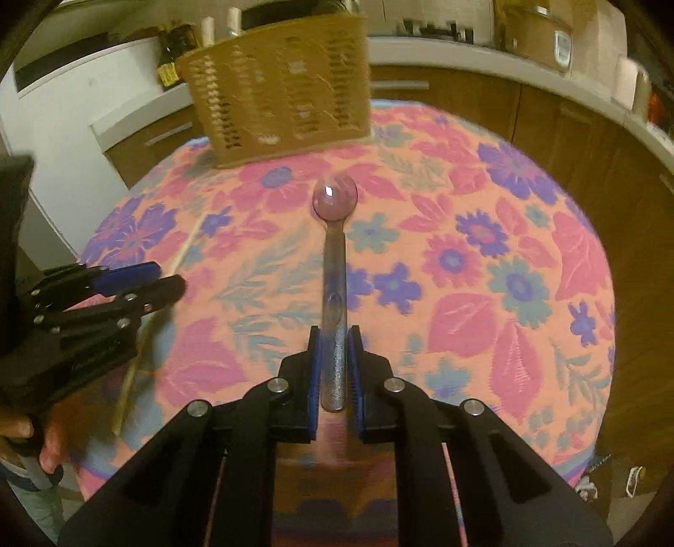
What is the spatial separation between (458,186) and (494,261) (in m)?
0.08

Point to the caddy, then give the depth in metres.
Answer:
(278, 88), 0.197 metres

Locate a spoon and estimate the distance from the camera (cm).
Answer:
[335, 236], 17.1 cm

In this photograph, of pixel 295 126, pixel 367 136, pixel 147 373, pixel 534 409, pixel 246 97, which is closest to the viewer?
pixel 534 409

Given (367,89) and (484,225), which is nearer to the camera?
(484,225)

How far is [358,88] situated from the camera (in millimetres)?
206

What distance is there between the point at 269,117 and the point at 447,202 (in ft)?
0.62

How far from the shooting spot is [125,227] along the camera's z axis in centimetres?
23.3

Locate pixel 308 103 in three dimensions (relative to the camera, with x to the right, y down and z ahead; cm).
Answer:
(-2.7, -16.8, 21.5)

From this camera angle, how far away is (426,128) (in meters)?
0.27

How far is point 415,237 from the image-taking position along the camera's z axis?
0.17 m

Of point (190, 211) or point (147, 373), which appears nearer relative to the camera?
point (147, 373)

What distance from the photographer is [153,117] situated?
0.38 meters

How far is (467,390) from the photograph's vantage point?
0.11 m

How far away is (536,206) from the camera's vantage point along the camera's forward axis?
0.17 meters

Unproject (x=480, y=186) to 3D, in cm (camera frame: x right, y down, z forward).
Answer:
(13.0, -7.8, 19.6)

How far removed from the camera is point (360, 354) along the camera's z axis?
0.10 meters

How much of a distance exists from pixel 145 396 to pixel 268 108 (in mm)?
267

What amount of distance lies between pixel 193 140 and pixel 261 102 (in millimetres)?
235
